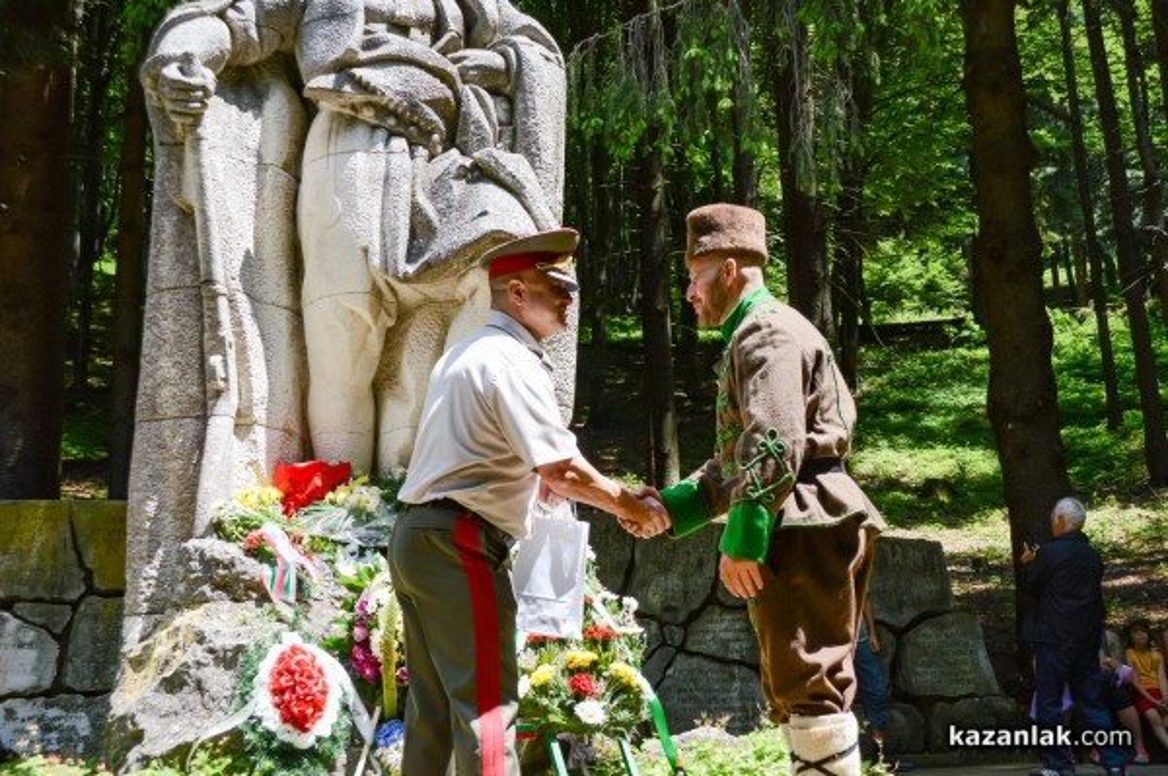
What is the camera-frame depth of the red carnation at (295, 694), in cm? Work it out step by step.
Opposite edges: (287, 646), (310, 732)
Physical span across the view ≈ 33.1 cm
Span in the image = √((310 − 287)² + (732 − 646)²) = 89 px
Focal length ≈ 1360 px
Distance from the camera = focal length × physical span / span in the image = 1360 × 33.1 / 89 = 505.8 cm
